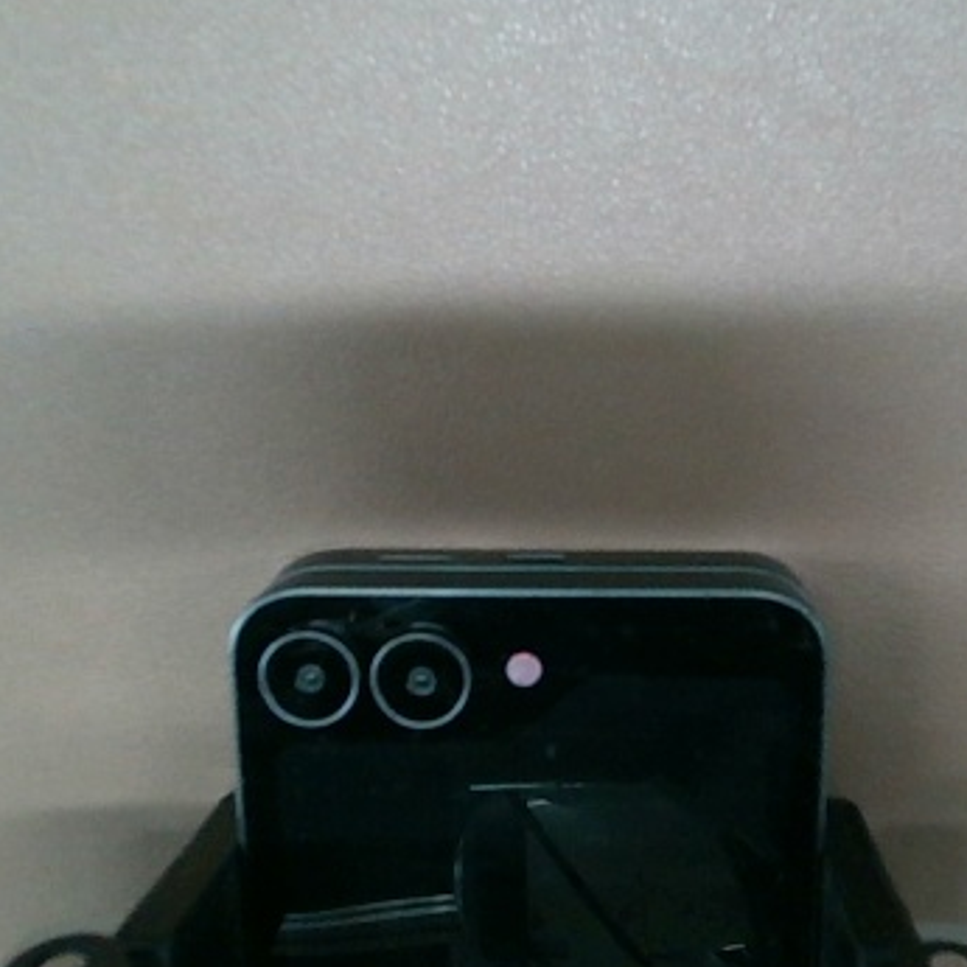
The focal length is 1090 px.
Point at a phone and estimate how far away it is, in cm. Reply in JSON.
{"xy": [533, 769], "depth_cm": 13.0}
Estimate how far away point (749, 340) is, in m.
0.13
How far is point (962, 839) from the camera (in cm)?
14.6
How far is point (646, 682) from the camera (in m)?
0.13
